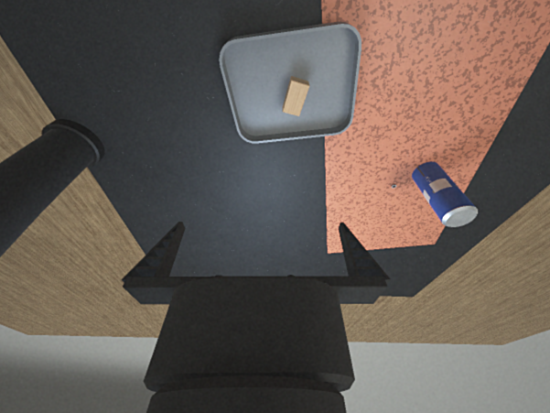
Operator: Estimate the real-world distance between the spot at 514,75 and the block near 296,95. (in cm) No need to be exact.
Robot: I'd say 34cm.
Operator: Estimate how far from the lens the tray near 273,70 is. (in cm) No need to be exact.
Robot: Depth: 33cm.
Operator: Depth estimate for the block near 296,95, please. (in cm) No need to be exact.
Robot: Roughly 33cm from the viewpoint.
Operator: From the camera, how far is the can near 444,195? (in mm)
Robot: Estimated at 381mm.
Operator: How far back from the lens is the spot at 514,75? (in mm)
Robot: Approximately 329mm.
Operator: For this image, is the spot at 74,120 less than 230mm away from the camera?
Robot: Nope
